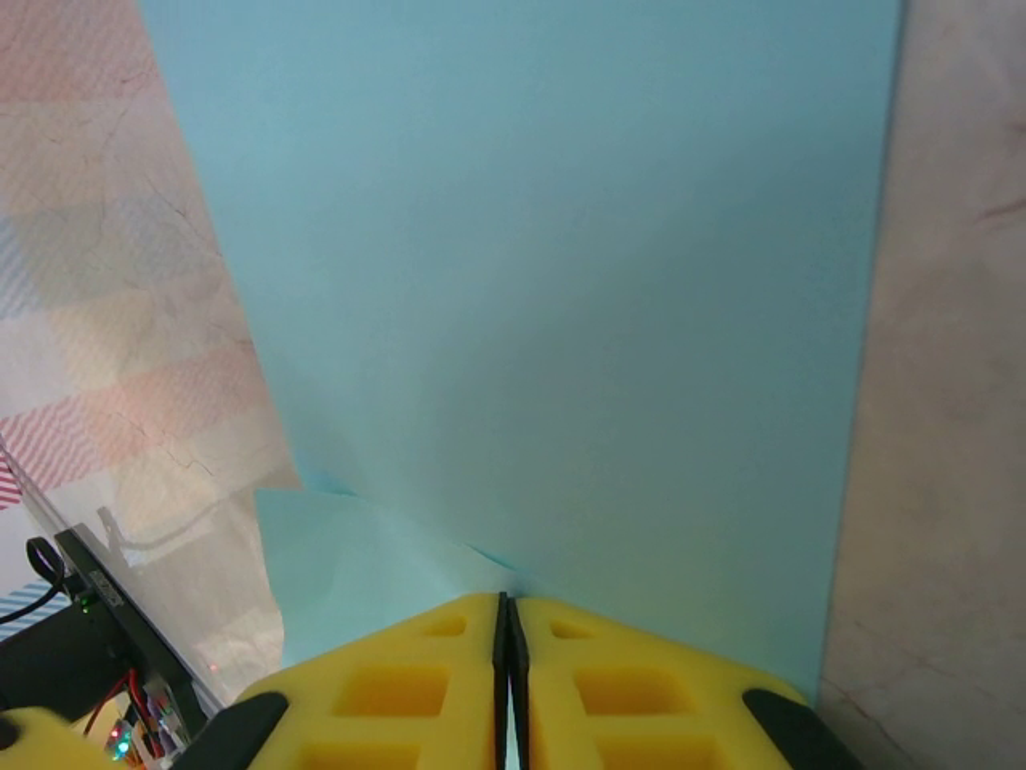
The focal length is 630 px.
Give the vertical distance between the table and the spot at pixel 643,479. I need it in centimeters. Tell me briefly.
Its height is 0.0 cm.
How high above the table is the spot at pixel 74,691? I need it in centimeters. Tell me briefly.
It's 4.1 cm up.
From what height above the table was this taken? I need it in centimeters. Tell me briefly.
It's 5.1 cm up.
